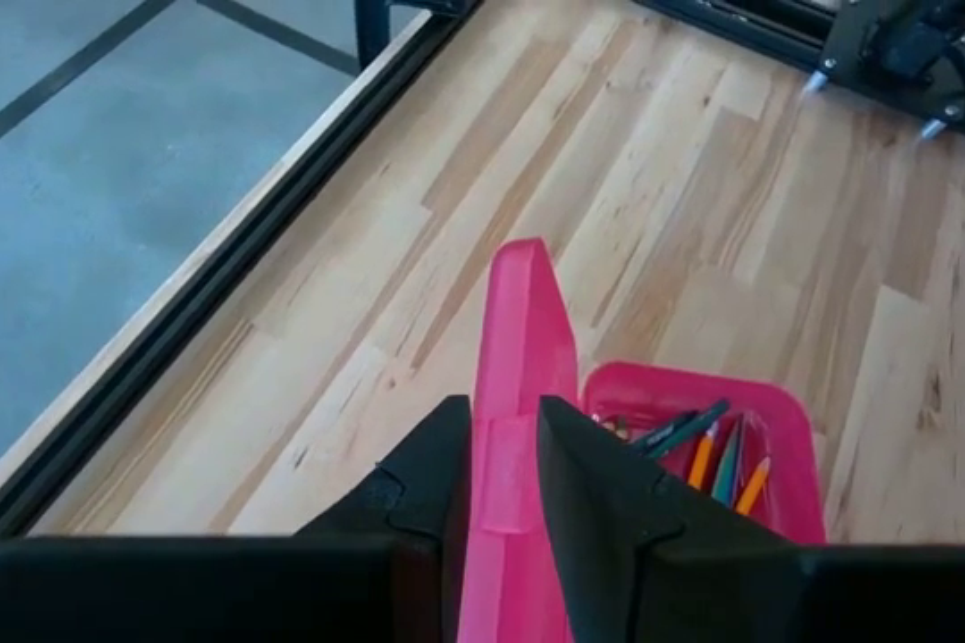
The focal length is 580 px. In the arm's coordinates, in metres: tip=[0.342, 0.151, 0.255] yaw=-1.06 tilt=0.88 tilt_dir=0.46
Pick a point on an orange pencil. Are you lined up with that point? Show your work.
Orange pencil: at (758, 481)
Spot straight below the gripper: (452, 589)
Offset right in the image ≈ 0.193 m
Offset up in the image ≈ 0.062 m
Image right, in the arm's axes = (cos(yaw), sin(yaw)) = (cos(-1.06), sin(-1.06)) = (0.489, -0.872)
Image up, in the arm's axes = (-sin(yaw), cos(yaw)) = (0.872, 0.489)
Move = offset right × image right + offset up × image up = 0.193 × (0.489, -0.872) + 0.062 × (0.872, 0.489) = (0.148, -0.138) m
Goal = tip + move = (0.342, 0.151) + (0.148, -0.138) = (0.490, 0.013) m
Length of the move = √(0.148² + (-0.138)²) = 0.202 m
Lined up (within 0.02 m)? 0.202 ≥ 0.02, so no
